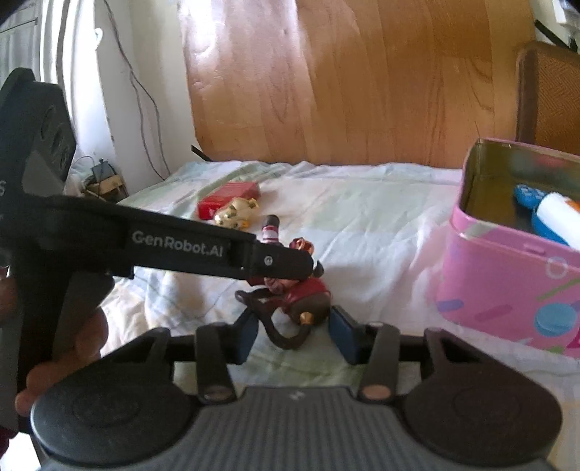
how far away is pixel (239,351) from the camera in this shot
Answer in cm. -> 9.3
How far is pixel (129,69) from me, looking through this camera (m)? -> 0.573
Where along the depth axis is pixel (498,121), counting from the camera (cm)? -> 30.7
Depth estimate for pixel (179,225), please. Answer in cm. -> 8.3
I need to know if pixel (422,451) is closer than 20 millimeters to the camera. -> no
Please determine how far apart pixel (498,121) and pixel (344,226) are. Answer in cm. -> 33.3
